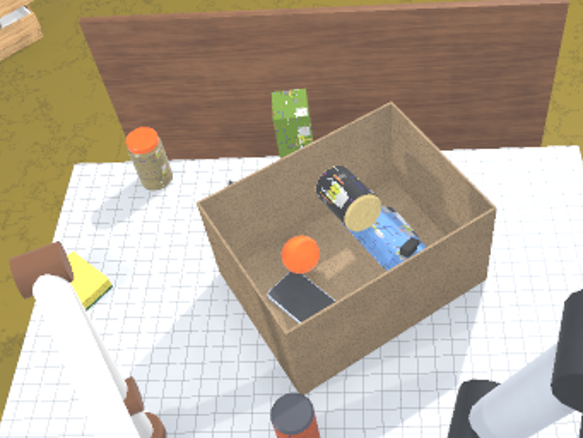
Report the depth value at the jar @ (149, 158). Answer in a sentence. In camera coordinates, the jar @ (149, 158) has a depth of 5 feet.
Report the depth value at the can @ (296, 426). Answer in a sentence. In camera coordinates, the can @ (296, 426) has a depth of 4 feet.
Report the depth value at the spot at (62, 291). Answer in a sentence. In camera coordinates, the spot at (62, 291) has a depth of 3 feet.
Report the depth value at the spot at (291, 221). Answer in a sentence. In camera coordinates, the spot at (291, 221) has a depth of 5 feet.
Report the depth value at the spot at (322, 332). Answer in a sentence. In camera coordinates, the spot at (322, 332) has a depth of 4 feet.
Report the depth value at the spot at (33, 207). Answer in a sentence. In camera coordinates, the spot at (33, 207) has a depth of 9 feet.
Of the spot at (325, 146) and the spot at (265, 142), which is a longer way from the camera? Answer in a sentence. Of the two, the spot at (325, 146) and the spot at (265, 142), the farther is the spot at (265, 142).
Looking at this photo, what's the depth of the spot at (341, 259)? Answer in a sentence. The estimated depth of the spot at (341, 259) from the camera is 5 feet.
